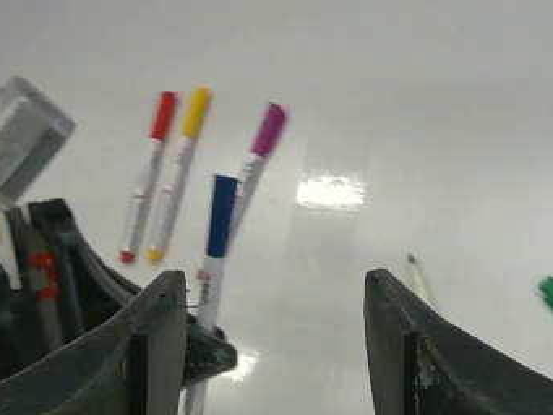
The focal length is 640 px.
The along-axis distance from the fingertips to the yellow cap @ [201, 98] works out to 307 millimeters.
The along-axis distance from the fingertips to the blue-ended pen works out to 121 millimeters.
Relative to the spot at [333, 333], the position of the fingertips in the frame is higher.
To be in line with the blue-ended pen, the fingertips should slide 25 millimeters left.
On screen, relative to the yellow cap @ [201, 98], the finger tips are lower.
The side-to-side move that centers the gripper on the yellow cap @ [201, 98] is 60 millimeters left.
